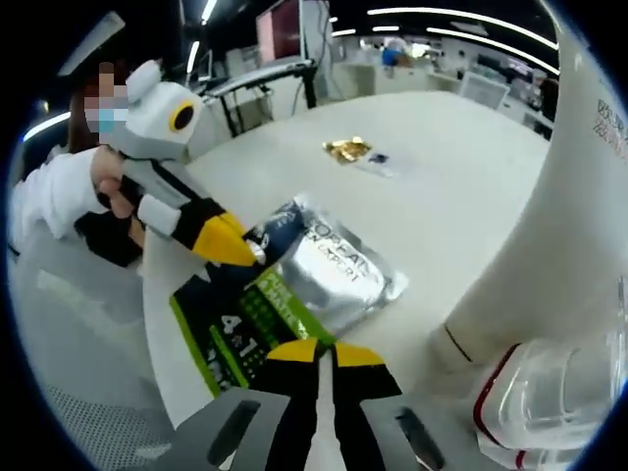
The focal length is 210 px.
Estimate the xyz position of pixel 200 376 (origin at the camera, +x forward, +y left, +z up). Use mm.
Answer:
(109, 93, -97)

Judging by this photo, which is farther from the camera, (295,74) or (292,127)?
(295,74)

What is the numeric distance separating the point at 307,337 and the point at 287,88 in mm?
1977

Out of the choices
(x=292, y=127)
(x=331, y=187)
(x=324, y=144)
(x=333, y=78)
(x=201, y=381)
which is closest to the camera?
(x=201, y=381)

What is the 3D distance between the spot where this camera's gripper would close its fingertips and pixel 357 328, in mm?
9

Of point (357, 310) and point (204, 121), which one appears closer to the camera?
point (357, 310)

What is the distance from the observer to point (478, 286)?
6.8cm

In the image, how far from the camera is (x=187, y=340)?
0.405ft

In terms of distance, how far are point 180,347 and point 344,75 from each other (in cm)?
374.7

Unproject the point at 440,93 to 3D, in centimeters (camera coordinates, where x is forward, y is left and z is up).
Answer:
(59.8, -47.3, 63.0)

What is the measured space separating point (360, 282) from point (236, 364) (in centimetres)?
10.4

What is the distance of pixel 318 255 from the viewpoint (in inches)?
6.00

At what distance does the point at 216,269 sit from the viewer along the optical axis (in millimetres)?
154

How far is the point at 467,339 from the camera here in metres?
0.068

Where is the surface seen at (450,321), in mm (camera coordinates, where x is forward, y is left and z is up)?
(86, -63, -39)

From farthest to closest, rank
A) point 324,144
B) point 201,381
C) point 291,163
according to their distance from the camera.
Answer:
point 324,144 > point 291,163 > point 201,381

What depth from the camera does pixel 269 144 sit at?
32.6cm

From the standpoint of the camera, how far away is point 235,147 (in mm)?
351

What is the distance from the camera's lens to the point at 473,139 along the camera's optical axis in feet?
0.963

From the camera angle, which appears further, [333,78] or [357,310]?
[333,78]

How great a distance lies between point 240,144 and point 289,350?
1.295ft

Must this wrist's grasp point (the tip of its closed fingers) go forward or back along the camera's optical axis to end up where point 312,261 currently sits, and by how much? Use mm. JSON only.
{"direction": "forward", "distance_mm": 23}

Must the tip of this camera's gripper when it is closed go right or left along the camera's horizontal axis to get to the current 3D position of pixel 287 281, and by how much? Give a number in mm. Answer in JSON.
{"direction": "left", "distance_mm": 39}

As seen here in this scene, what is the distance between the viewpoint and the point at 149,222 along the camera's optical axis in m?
0.101

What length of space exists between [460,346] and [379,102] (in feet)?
1.913

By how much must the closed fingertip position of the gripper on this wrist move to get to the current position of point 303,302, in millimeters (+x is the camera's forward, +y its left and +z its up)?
(8, 27, 16)

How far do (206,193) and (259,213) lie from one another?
62 millimetres
